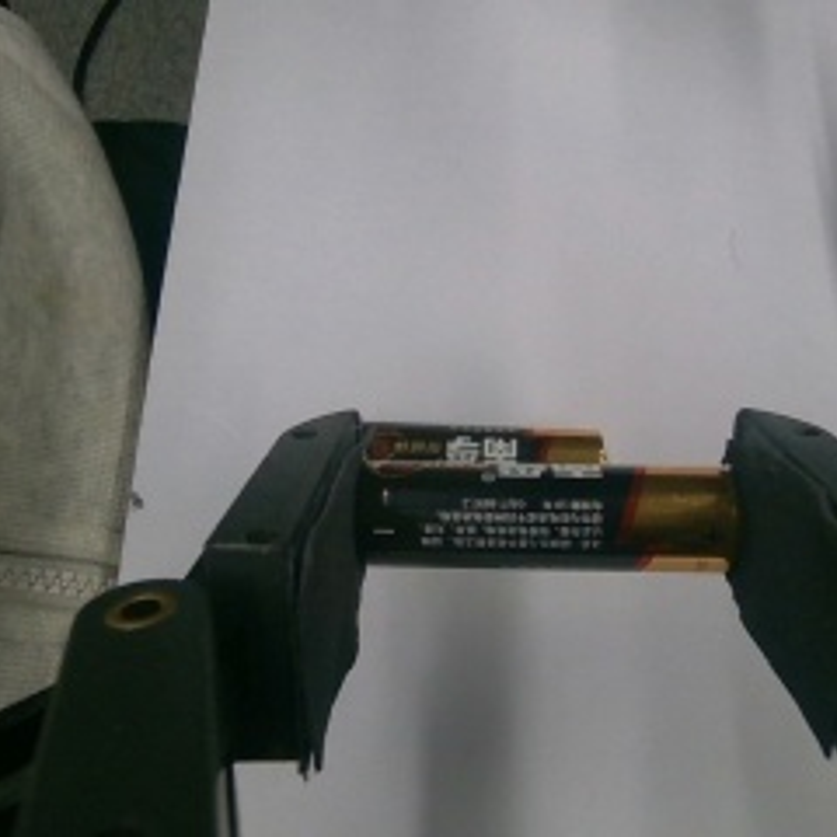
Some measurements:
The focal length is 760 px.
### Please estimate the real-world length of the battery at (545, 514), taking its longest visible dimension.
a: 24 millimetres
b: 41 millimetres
b

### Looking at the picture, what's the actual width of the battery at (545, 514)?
11 millimetres

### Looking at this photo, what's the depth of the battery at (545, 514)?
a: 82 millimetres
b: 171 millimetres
a

